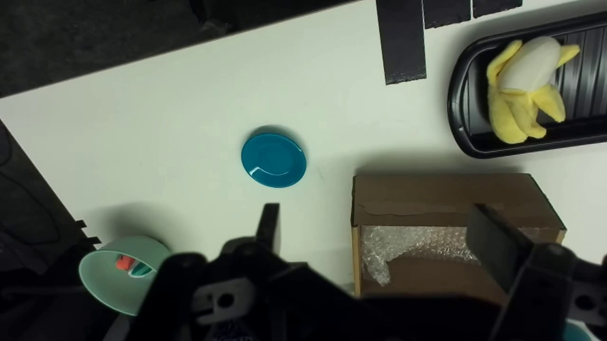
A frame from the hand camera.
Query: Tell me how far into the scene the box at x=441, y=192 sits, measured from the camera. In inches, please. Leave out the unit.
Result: 18
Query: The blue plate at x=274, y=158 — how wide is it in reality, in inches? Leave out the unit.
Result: 4
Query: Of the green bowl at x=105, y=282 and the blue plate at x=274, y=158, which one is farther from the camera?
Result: green bowl
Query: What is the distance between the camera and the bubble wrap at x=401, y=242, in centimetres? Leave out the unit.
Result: 50
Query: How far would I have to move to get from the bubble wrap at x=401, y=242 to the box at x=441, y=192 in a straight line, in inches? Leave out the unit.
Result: 4
